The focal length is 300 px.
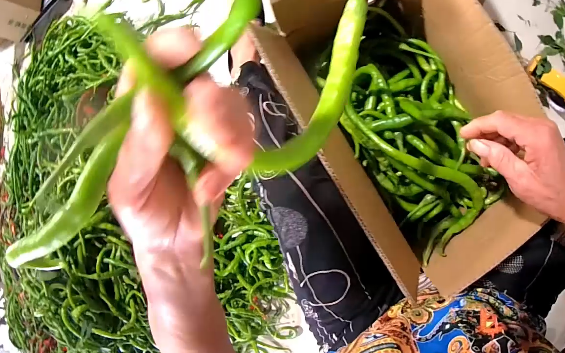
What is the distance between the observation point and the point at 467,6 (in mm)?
232

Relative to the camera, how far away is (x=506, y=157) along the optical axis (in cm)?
20.0

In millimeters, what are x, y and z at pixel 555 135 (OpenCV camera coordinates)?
(214, -31, 163)

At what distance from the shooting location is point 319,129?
0.164m

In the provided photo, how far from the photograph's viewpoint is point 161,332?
0.816 ft

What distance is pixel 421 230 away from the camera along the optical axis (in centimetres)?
39.0

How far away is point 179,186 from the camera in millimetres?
163

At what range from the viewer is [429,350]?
0.262m

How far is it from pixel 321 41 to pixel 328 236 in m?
0.267

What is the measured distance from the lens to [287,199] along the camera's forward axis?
12.96 inches

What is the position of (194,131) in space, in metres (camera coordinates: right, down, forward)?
(-0.035, -0.017, 0.114)

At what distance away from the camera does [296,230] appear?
0.329 metres

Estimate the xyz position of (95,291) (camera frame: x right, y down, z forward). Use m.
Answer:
(-0.453, 0.265, 0.565)

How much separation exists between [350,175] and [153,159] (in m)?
0.255
